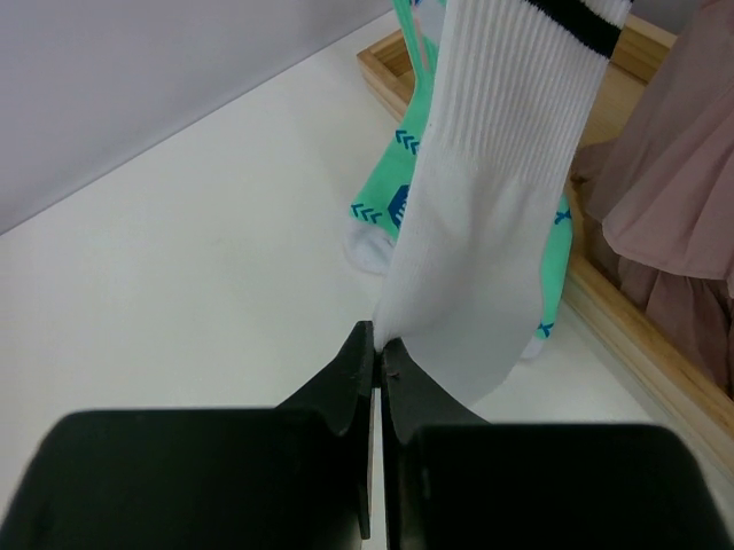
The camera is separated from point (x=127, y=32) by 57 cm.
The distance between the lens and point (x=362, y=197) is 43 cm.
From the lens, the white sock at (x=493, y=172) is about 13 cm away.
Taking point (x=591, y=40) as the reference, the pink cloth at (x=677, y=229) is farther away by 10 cm.
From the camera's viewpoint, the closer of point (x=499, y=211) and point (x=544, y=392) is point (x=499, y=211).
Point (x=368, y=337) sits 13 cm from the camera.
